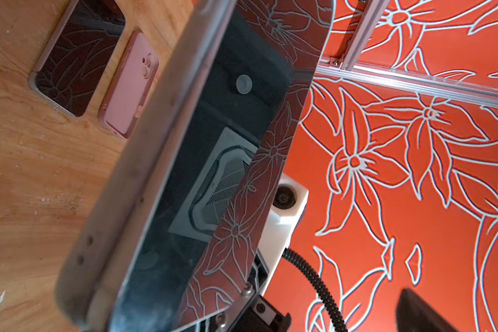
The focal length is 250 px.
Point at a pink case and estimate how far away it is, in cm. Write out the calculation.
Pixel: (122, 104)
Endpoints: (111, 129), (148, 43)
Size in the image = √((148 − 111)² + (129 − 43)²) = 94 px
Real size ≈ 15.0 cm
Distance = focal length × real size / size in the image = 250 × 15.0 / 94 = 39.9 cm
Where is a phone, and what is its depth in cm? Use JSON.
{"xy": [74, 58], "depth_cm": 28.6}
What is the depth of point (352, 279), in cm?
60.8
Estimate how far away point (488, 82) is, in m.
0.659
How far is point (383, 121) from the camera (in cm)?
69.1
